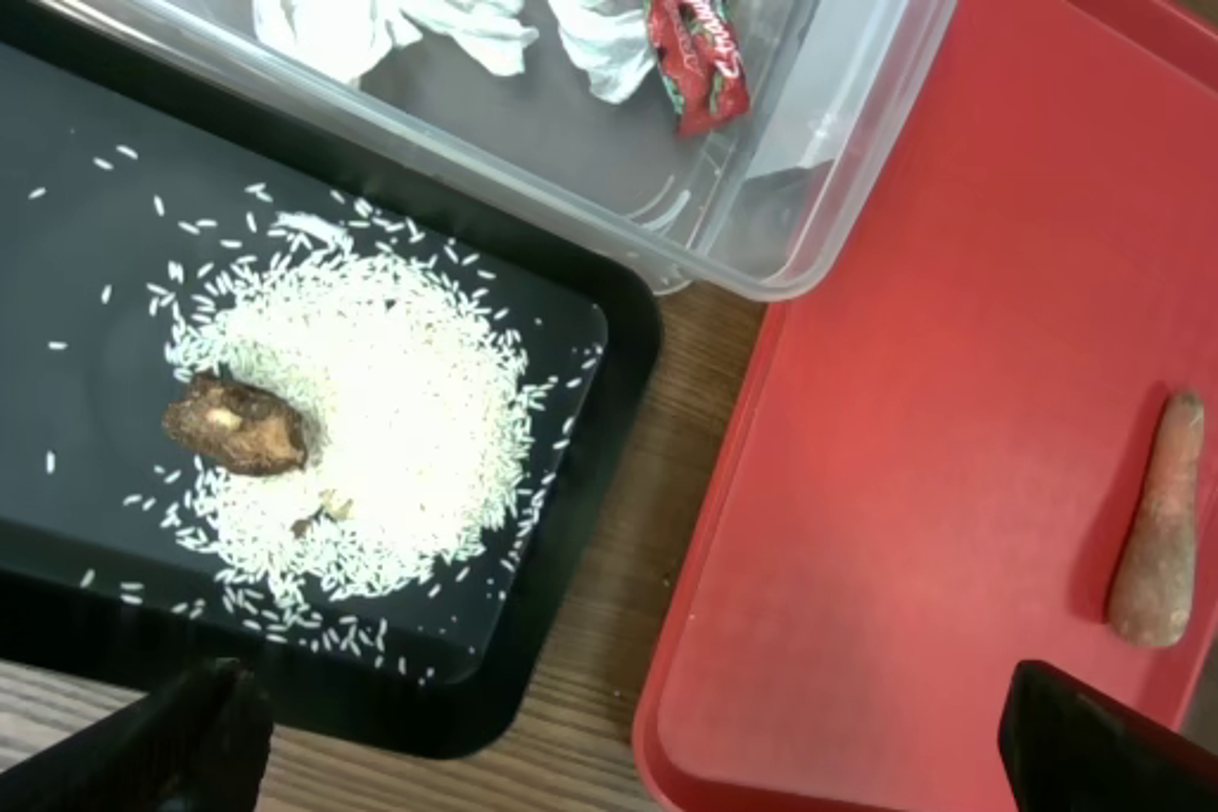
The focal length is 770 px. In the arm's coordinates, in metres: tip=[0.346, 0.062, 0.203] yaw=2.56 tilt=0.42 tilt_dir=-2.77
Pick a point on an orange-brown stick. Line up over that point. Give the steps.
Orange-brown stick: pixel (1147, 597)
Spot straight below the gripper: (494, 455)
Gap right in the picture ≈ 0.310 m
Gap up in the picture ≈ -0.075 m
Picture right, in the arm's axes = (cos(yaw), sin(yaw)) = (cos(2.56), sin(2.56)) = (-0.836, 0.549)
Picture up, in the arm's axes = (-sin(yaw), cos(yaw)) = (-0.549, -0.836)
Move = gap right × picture right + gap up × picture up = 0.310 × (-0.836, 0.549) + (-0.075) × (-0.549, -0.836) = (-0.218, 0.233) m
Goal = tip + move = (0.346, 0.062) + (-0.218, 0.233) = (0.128, 0.295) m
Distance to move = √((-0.218)² + 0.233²) = 0.319 m
Lined up already (within 0.02 m)? 0.319 ≥ 0.02, so no
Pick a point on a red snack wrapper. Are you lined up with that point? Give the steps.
Red snack wrapper: pixel (694, 43)
Spot straight below the gripper: (494, 455)
Gap right in the picture ≈ 0.066 m
Gap up in the picture ≈ 0.147 m
Picture right, in the arm's axes = (cos(yaw), sin(yaw)) = (cos(2.56), sin(2.56)) = (-0.836, 0.549)
Picture up, in the arm's axes = (-sin(yaw), cos(yaw)) = (-0.549, -0.836)
Move = gap right × picture right + gap up × picture up = 0.066 × (-0.836, 0.549) + 0.147 × (-0.549, -0.836) = (-0.136, -0.087) m
Goal = tip + move = (0.346, 0.062) + (-0.136, -0.087) = (0.210, -0.025) m
Distance to move = √((-0.136)² + (-0.087)²) = 0.161 m
Lined up (within 0.02 m)? 0.161 ≥ 0.02, so no
